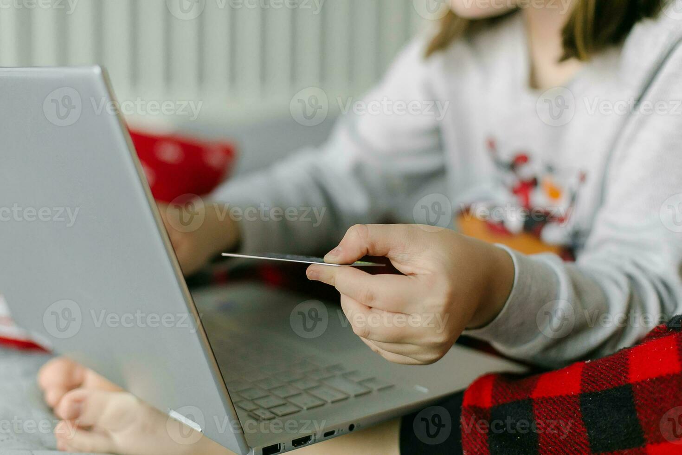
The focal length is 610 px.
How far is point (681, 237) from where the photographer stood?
0.54 meters

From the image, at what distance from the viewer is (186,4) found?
148cm

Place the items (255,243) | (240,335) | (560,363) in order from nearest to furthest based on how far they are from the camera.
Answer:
1. (560,363)
2. (240,335)
3. (255,243)

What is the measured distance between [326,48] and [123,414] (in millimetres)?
1376

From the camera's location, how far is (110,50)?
1.45 meters

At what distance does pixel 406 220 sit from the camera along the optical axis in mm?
1001

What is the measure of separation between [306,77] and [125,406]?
1.32 metres

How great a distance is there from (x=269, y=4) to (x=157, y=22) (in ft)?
0.93

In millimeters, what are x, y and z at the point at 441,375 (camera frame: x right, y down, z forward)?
(86, 127, 519)

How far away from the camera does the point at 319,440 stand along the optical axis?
1.33ft

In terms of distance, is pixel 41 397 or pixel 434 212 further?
pixel 434 212

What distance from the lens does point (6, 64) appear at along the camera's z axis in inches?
52.9

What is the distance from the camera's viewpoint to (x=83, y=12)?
1.39 metres

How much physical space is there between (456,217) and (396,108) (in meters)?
0.19

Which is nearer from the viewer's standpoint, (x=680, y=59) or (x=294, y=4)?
(x=680, y=59)

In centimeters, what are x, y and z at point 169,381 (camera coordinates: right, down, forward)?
(-11, 10, 41)

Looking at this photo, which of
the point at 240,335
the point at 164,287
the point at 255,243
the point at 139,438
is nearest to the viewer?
the point at 164,287

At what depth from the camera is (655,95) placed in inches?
23.6

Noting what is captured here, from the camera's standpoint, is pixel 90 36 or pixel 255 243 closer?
pixel 255 243

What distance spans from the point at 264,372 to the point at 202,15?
4.03ft

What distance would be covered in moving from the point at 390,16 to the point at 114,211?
154 cm

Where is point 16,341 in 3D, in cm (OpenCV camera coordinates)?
(-33, 12, 62)

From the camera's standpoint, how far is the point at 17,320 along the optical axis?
1.94 ft
